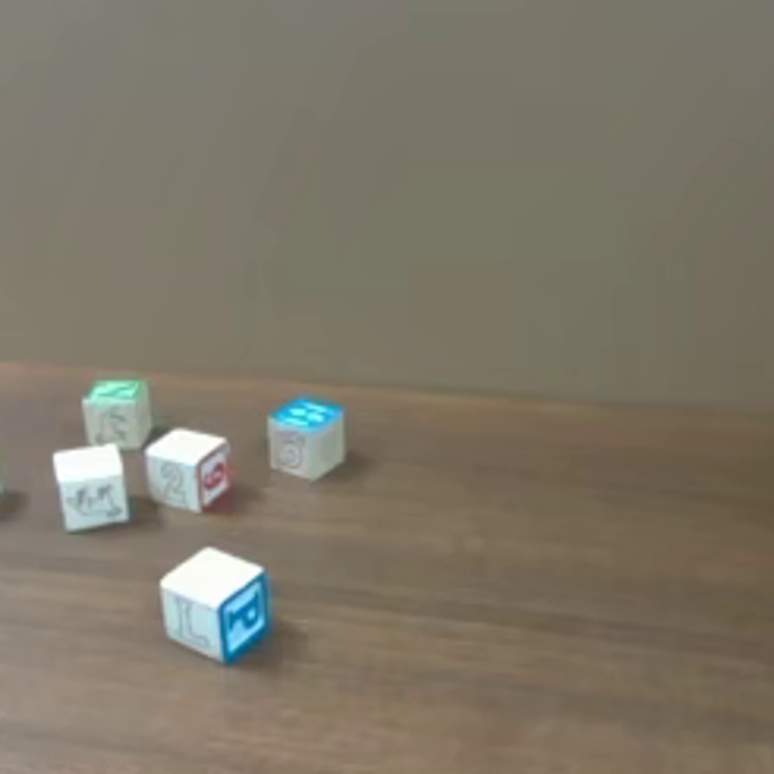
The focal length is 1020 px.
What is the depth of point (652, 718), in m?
0.375
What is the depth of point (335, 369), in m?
0.657
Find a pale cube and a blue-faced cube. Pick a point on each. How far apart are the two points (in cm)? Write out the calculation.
Pale cube: at (83, 467), depth ≈ 49.2 cm
Blue-faced cube: at (215, 586), depth ≈ 40.0 cm
Offset in the image plane ≈ 9.1 cm
Depth offset = 49.2 - 40.0 = 9.2 cm
Distance = √(offset in the image plane² + depth offset²) = √(9.1² + 9.2²) = 12.9 cm
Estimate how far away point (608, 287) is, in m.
0.603
